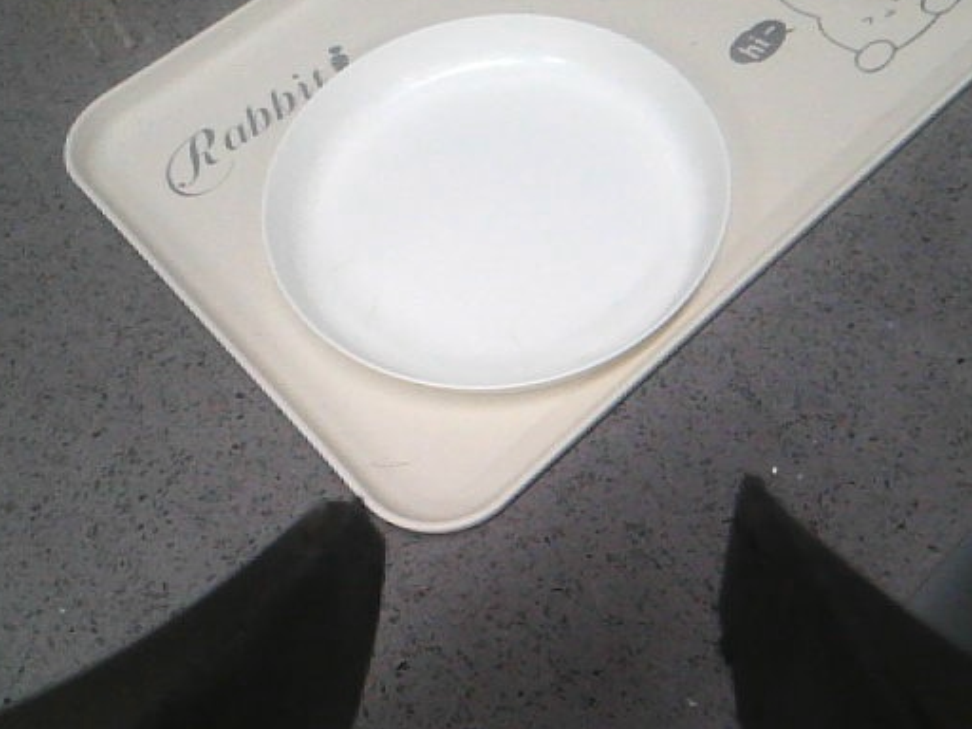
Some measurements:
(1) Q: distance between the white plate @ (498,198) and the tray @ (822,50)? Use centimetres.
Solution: about 16.2 centimetres
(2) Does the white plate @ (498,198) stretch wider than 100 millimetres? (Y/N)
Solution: Y
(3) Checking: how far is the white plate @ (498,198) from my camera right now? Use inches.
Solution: about 15.1 inches
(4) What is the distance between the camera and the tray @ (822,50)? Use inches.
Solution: about 16.3 inches
